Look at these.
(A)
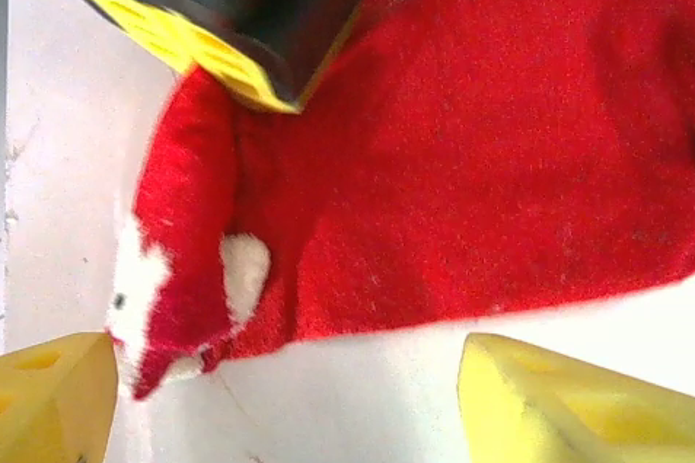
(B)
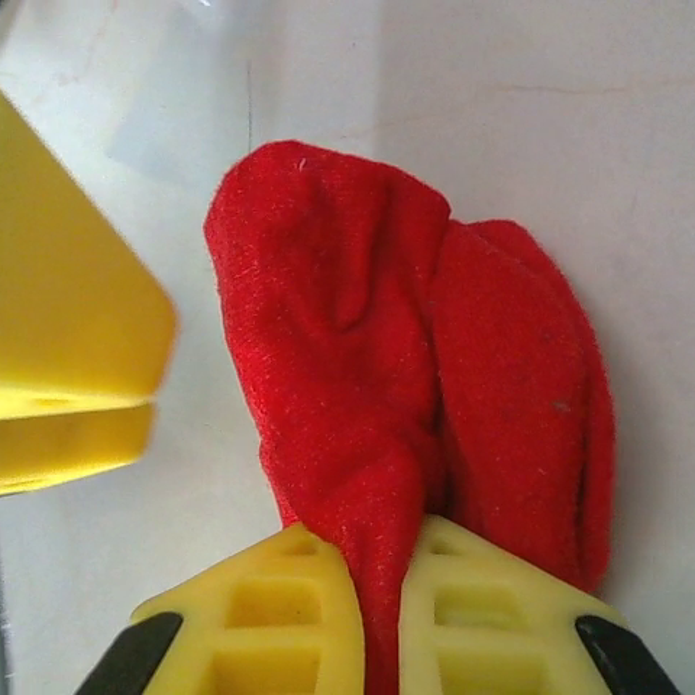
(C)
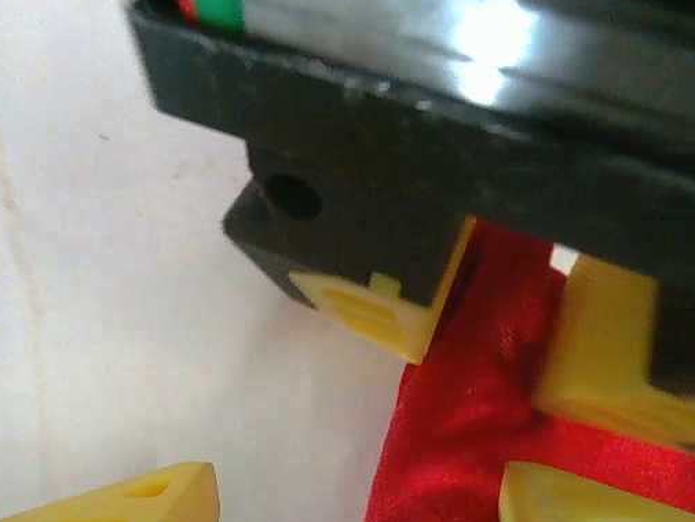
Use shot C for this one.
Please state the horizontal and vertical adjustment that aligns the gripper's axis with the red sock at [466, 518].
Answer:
For the TCP to aim directly at the red sock at [466, 518], the required in-plane correction is 2.0 cm right and 0.9 cm down.
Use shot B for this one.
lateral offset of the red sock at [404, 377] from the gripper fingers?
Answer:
Measured sideways from the fingers, the position of the red sock at [404, 377] is 0.3 cm right.
